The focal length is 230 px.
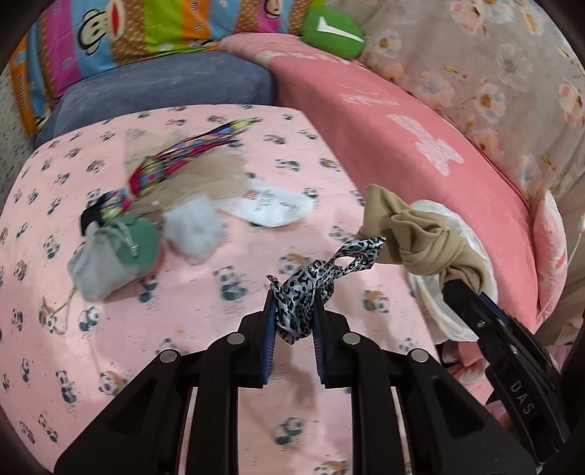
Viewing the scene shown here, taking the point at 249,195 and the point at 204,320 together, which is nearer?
the point at 204,320

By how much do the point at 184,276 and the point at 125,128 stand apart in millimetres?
321

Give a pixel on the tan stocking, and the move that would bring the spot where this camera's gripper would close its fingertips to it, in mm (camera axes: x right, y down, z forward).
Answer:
(413, 234), offset (76, -37, -3)

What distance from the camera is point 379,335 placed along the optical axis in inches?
8.64

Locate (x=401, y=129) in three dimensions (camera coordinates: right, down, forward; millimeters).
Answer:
(259, -259, 452)

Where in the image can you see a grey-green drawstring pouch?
[110,256]

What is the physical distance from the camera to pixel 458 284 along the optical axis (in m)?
0.117

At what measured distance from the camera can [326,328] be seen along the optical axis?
0.277 ft

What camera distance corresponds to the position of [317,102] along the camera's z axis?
53.0 cm

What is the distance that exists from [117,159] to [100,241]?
0.597ft

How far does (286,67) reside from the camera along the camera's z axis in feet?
1.846

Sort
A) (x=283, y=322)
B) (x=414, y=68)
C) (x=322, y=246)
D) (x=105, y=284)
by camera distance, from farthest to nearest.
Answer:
(x=414, y=68) > (x=322, y=246) > (x=105, y=284) > (x=283, y=322)

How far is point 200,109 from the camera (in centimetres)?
36.4

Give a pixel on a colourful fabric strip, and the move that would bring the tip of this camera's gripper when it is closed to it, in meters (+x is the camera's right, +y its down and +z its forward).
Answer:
(183, 157), offset (-0.109, -0.114, 0.065)

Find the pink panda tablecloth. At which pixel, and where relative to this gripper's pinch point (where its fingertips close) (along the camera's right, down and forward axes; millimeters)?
[201,323], offset (-83, 43, 52)

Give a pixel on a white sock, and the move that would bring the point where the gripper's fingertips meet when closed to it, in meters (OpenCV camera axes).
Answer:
[194,227], offset (-0.090, -0.044, 0.060)

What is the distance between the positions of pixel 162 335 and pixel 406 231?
0.214 metres

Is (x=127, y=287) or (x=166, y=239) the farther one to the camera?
(x=166, y=239)

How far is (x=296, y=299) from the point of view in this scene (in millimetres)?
111

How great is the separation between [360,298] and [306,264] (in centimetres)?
7.3

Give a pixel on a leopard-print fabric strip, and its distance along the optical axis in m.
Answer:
(311, 281), 0.116 m

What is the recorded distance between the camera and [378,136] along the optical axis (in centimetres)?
44.7

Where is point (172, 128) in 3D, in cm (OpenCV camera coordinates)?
(-20.7, -18.7, 31.1)
